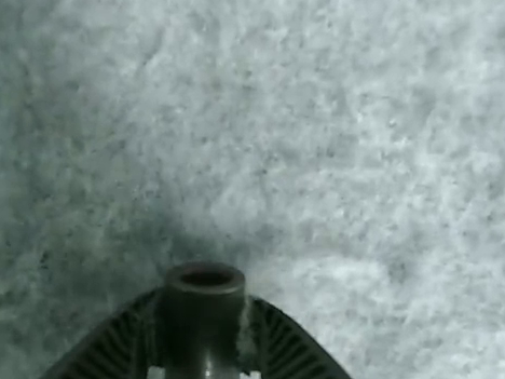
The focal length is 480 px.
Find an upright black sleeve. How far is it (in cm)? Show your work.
Pixel: (202, 355)
Edges: (149, 352), (254, 339)
Size in pixels = sqrt((254 - 149)^2 + (352 - 339)^2) = 106 px
Actual size ≈ 2.3 cm
Distance from the camera = focal length * actual size / size in pixels = 480 * 2.3 / 106 = 10.4 cm
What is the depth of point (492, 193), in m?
0.126
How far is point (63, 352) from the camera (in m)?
0.128
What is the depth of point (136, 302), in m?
0.114
